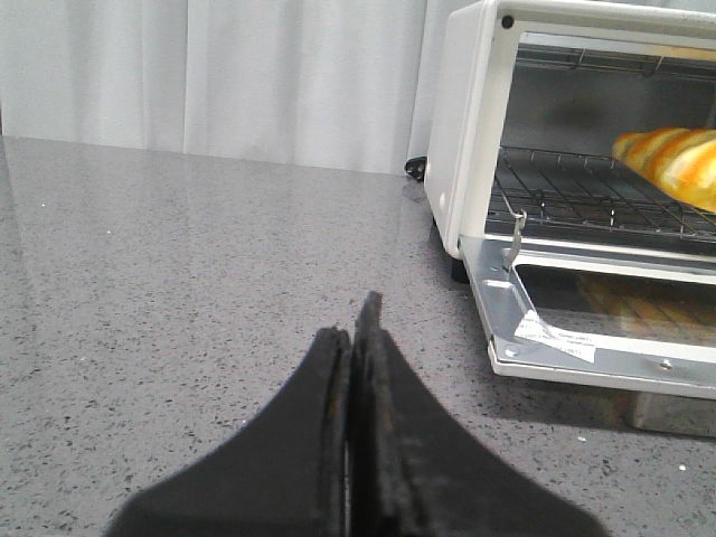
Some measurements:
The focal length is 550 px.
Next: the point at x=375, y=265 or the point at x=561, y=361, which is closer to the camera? the point at x=561, y=361
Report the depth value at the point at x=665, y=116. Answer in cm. 59.3 cm
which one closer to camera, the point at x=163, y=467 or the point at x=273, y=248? the point at x=163, y=467
